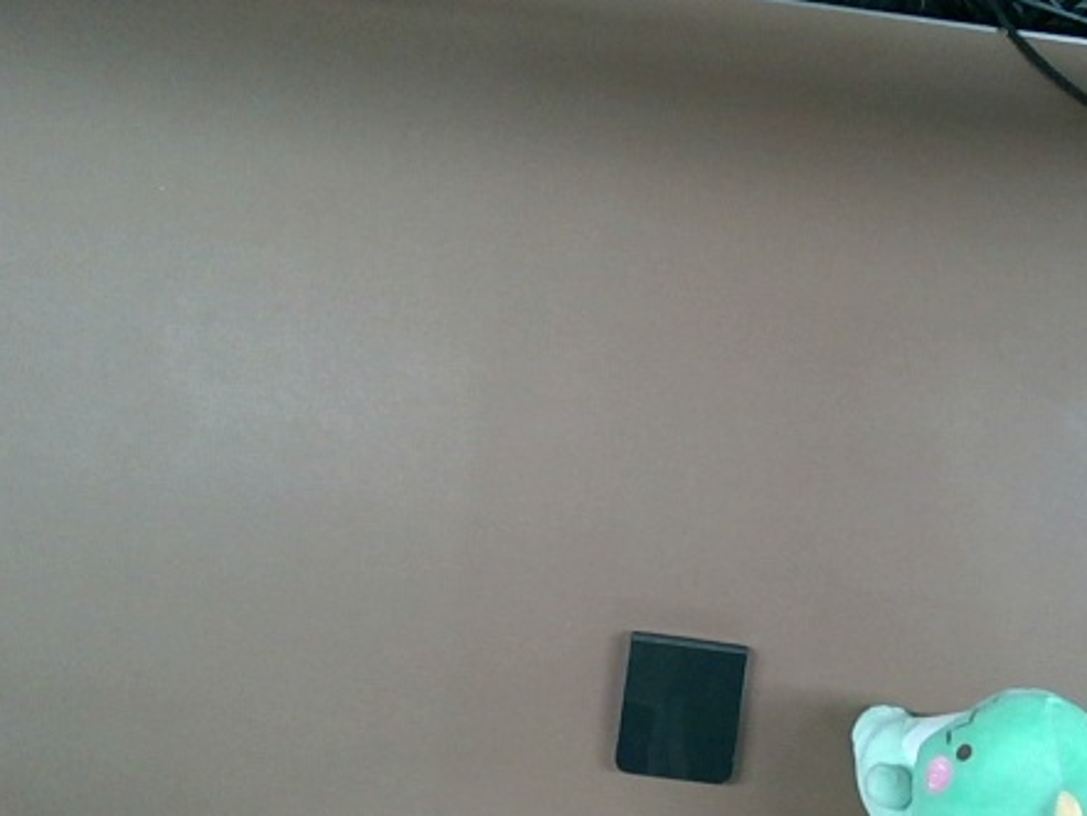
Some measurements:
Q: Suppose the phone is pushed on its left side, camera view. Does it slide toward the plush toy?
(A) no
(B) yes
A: B
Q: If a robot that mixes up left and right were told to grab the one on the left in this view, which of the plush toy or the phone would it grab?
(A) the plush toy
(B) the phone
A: A
